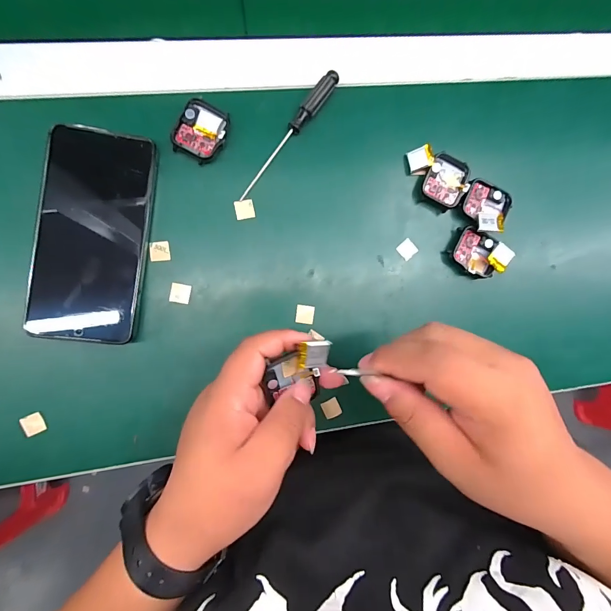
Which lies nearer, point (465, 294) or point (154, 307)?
point (154, 307)

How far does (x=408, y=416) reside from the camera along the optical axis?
19.5 cm

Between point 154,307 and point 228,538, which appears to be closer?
point 228,538

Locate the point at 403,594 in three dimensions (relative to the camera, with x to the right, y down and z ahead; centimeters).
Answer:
(6.0, 17.6, 21.3)

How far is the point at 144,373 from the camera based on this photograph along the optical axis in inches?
11.29

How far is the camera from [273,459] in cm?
20.3

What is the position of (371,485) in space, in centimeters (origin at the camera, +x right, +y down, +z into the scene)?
(5.3, 14.4, 27.8)

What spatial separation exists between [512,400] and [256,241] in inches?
8.54

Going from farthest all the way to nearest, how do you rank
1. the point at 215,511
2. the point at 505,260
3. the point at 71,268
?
1. the point at 505,260
2. the point at 71,268
3. the point at 215,511

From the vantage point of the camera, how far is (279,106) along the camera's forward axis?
29.7 cm

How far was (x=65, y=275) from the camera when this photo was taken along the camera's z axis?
26.5cm

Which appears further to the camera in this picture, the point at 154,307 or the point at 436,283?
the point at 436,283

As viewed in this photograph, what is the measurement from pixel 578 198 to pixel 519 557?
329 millimetres

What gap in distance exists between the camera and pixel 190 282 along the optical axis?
29.1 cm

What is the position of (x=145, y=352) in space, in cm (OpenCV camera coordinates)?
(-13.1, 3.9, 28.7)

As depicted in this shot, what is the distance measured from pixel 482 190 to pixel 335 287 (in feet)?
0.529

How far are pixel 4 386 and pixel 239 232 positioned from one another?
0.718 ft

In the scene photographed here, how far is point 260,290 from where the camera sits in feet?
0.974

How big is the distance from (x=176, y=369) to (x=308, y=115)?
240 millimetres

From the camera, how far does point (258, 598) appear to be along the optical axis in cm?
20.8

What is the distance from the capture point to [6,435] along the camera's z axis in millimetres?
272

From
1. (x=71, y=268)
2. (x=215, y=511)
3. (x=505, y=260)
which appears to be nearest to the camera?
(x=215, y=511)

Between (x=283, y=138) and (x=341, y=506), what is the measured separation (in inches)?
11.84
